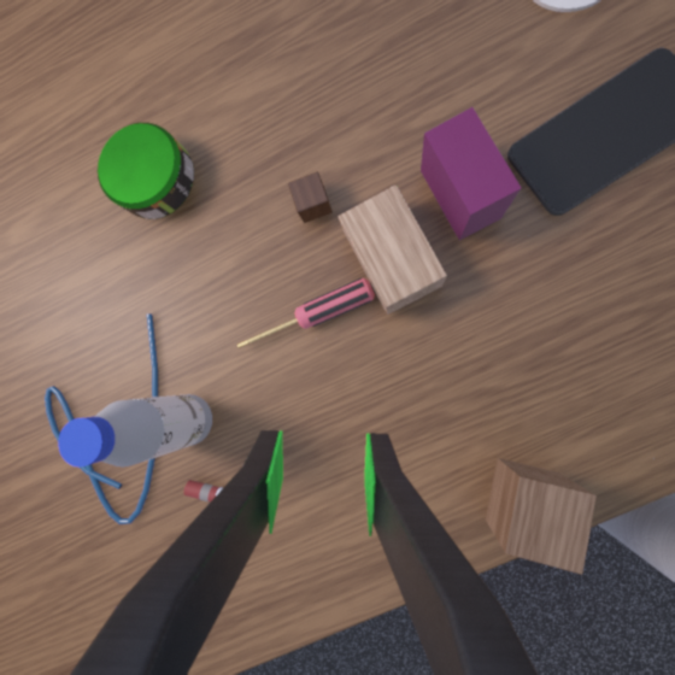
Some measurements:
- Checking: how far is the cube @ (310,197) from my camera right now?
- 376 mm.
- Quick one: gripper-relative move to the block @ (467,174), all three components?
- 102 mm right, 100 mm up and 221 mm forward.
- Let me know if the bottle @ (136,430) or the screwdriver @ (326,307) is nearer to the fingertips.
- The bottle.
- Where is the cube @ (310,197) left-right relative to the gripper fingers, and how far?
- 21 mm left.
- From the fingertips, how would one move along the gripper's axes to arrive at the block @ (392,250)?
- 48 mm right, 42 mm up and 226 mm forward.
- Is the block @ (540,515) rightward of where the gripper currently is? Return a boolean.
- True
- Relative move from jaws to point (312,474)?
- 19 mm left, 153 mm down and 196 mm forward.
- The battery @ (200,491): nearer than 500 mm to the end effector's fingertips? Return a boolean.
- True
